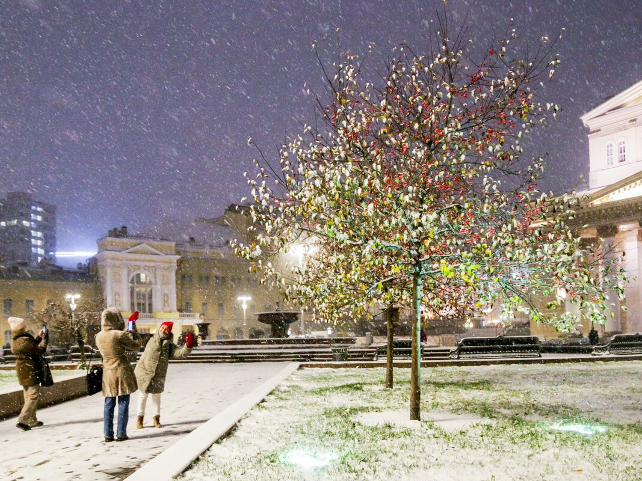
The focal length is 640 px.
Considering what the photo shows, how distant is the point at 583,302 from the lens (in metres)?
8.52

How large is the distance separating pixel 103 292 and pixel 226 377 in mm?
59806

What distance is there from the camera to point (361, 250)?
931cm

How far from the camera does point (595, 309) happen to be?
28.3 feet

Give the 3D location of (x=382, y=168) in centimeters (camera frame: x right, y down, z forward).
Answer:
(103, -120, 1073)

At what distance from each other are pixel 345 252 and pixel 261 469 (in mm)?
7119

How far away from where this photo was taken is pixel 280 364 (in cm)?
2628

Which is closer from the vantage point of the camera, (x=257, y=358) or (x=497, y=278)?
(x=497, y=278)

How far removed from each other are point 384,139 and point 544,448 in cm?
654

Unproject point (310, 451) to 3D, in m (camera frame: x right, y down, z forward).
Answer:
(-0.12, 2.32, 7.02)

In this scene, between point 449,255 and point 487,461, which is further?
point 449,255

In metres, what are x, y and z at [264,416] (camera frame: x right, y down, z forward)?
(-0.85, 2.67, 9.64)

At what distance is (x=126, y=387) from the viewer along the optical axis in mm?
8268

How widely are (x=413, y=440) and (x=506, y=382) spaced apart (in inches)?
312

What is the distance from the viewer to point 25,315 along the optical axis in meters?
69.1

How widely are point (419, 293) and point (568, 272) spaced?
2043mm

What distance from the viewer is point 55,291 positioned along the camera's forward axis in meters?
71.8

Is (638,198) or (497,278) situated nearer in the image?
(497,278)

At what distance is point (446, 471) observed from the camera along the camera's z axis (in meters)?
6.12

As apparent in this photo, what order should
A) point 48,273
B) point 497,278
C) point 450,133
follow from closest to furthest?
point 497,278 → point 450,133 → point 48,273

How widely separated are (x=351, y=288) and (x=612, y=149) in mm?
44898

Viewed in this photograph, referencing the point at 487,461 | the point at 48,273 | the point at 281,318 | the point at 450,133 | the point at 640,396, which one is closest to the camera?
the point at 487,461

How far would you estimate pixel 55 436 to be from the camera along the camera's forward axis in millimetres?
9179
